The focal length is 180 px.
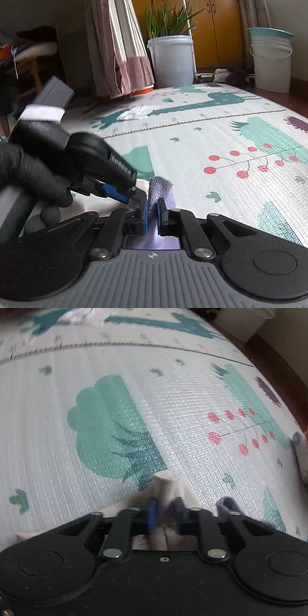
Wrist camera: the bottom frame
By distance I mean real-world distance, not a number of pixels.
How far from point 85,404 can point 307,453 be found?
530 mm

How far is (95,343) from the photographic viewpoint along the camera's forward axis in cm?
28.9

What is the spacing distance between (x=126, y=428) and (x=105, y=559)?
0.606 ft

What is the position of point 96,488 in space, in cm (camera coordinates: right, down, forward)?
(-6.1, 2.8, 17.8)

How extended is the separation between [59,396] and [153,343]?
27.9 cm

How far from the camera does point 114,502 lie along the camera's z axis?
17.8 cm

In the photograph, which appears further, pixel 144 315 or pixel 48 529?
pixel 144 315

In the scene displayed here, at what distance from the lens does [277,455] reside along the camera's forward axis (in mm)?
342

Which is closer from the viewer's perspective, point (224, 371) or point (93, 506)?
point (93, 506)

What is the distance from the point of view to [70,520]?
0.506ft

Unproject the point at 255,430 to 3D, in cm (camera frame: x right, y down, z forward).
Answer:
(22.7, -7.1, 34.2)

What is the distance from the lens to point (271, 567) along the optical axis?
1.79 inches

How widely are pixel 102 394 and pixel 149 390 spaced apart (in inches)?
3.16

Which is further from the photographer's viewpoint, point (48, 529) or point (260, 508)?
point (260, 508)

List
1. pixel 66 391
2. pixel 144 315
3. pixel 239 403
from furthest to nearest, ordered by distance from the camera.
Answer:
pixel 144 315 → pixel 239 403 → pixel 66 391

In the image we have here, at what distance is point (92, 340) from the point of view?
0.951ft

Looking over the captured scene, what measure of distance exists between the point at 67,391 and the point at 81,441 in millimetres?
89

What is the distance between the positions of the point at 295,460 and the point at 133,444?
1.500ft

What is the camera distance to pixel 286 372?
2.979 ft

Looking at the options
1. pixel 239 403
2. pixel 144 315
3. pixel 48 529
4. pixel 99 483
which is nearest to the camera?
pixel 48 529

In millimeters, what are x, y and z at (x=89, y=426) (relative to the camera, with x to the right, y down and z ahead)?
(-81, -44, 206)

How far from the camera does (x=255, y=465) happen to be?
289 mm

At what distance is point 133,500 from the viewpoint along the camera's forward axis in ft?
0.568
